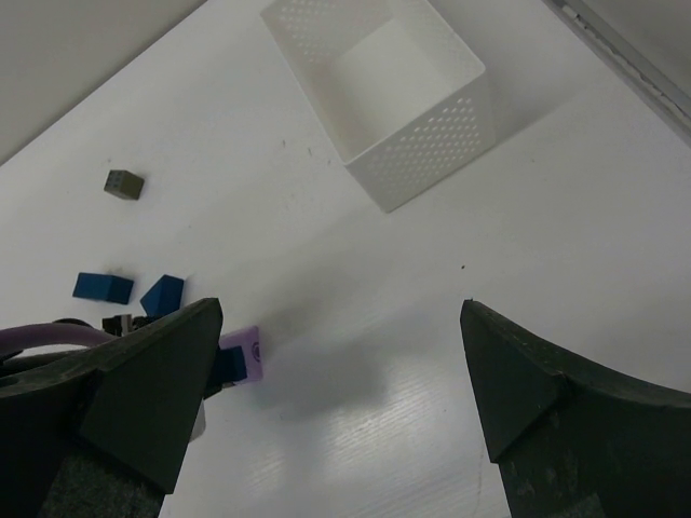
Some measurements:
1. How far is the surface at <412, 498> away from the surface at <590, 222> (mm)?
254 mm
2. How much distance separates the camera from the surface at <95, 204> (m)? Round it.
0.56 m
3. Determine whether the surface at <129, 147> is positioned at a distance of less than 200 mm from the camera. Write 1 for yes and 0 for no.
0
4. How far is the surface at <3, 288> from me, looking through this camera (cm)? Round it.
58 cm
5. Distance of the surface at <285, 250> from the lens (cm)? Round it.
43 cm
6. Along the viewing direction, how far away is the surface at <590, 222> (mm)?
329 mm
